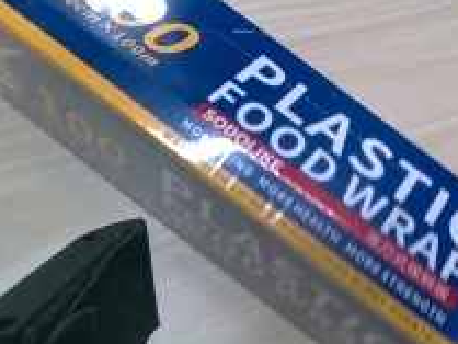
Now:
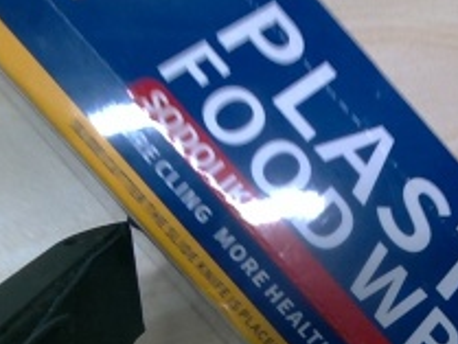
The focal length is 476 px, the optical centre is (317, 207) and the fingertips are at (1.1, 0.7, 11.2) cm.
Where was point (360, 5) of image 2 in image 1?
[310, 60]
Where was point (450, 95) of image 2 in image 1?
[385, 110]
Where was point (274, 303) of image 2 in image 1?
[299, 215]
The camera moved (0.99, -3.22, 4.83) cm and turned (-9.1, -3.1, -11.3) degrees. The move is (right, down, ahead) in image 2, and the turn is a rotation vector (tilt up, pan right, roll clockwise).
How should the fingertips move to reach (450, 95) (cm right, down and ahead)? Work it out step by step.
In image 1: (385, 110)
Lens distortion: small
Corrected for the turn = (385, 110) rotated by (9.1, 3.1, 11.3) degrees = (442, 46)
Shift in y = 46 - 95 = -49 px
Pixels from centre = 46 - 207 = -161 px
Depth = (focal length * move down - pixels from centre * move ahead) / shift = (476 * (-3.22) - (-161) * 4.83) / (-49) = (-1532.72 - (-777.63)) / (-49) = -755.09 / (-49) = 15.4 cm
Right of the camera = (x - centre x) * depth / focal length = (450 - 317) * 15.4 / 476 = 4.3 cm
Down from the camera = (y - centre y) * depth / focal length = (95 - 207) * 15.4 / 476 = -3.6 cm
Offset = (right, down, depth) - fingertips = (4.3, -3.6, 15.4) - (1.1, 0.7, 11.2) = (3.2, -4.3, 4.2) cm
Would the fingertips close on that exact spot? no
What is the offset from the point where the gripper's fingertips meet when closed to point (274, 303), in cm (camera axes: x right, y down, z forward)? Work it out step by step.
In image 1: (299, 215)
Lens distortion: small
Corrected for the turn = (299, 215) rotated by (9.1, 3.1, 11.3) degrees = (331, 138)
Shift in y = 138 - 303 = -165 px
Pixels from centre = 138 - 207 = -69 px
Depth = (focal length * move down - pixels from centre * move ahead) / shift = (476 * (-3.22) - (-69) * 4.83) / (-165) = (-1532.72 - (-333.27)) / (-165) = -1199.45 / (-165) = 7.3 cm
Right of the camera = (x - centre x) * depth / focal length = (274 - 317) * 7.3 / 476 = -0.7 cm
Down from the camera = (y - centre y) * depth / focal length = (303 - 207) * 7.3 / 476 = 1.5 cm
Offset = (right, down, depth) - fingertips = (-0.7, 1.5, 7.3) - (1.1, 0.7, 11.2) = (-1.8, 0.8, -3.9) cm
Would the fingertips close on that exact spot? maybe
